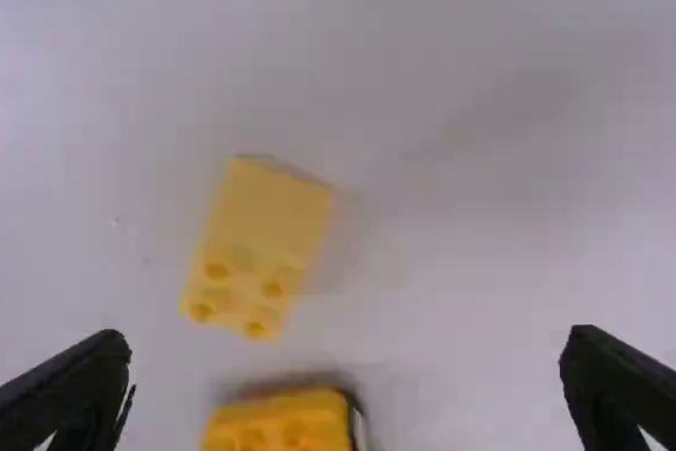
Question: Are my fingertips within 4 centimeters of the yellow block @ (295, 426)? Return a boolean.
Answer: false

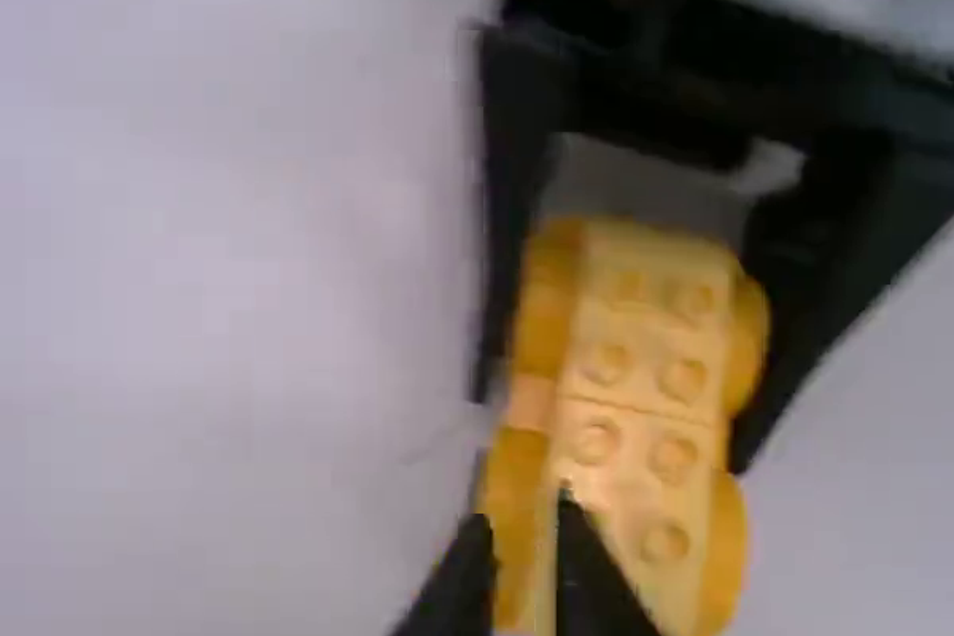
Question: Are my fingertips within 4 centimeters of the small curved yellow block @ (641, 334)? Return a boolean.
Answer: false

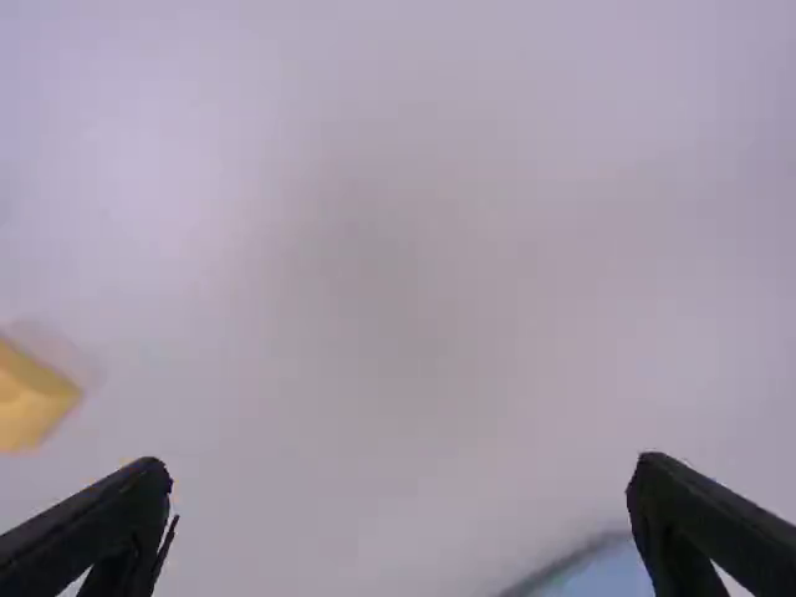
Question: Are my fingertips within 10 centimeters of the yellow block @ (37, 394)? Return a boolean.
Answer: false

